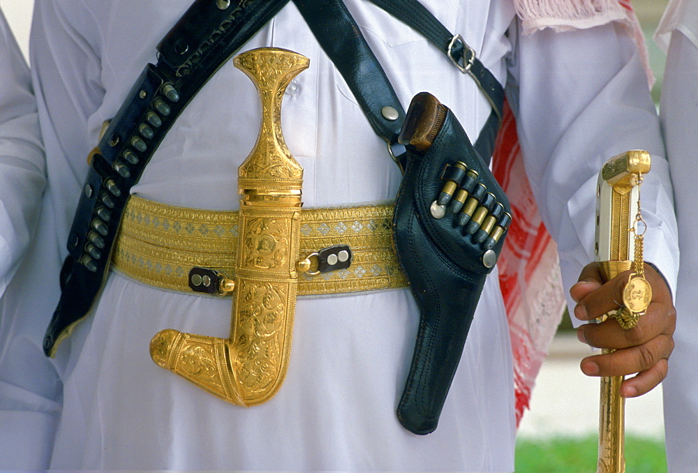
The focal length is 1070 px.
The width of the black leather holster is 80 millimeters.
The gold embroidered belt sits 857 millimeters from the camera.
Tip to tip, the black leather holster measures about 261 millimeters.
